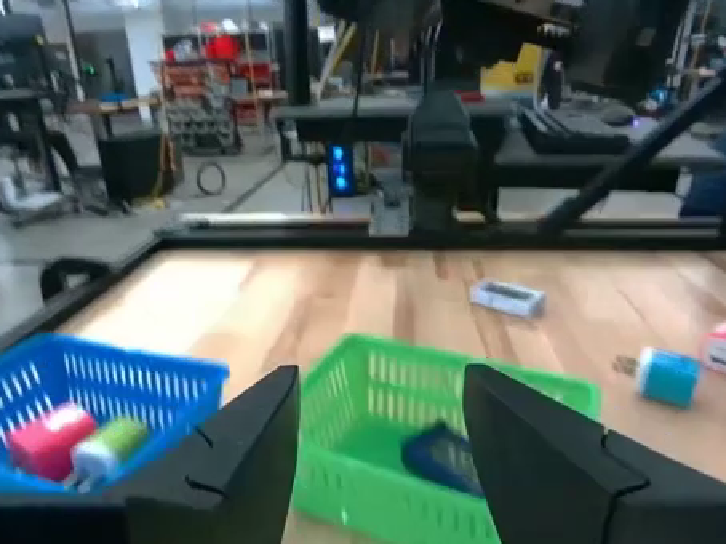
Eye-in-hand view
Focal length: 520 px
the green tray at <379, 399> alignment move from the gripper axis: 1.7 cm to the right / 12.5 cm down.
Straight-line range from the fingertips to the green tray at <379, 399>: 23.4 cm.
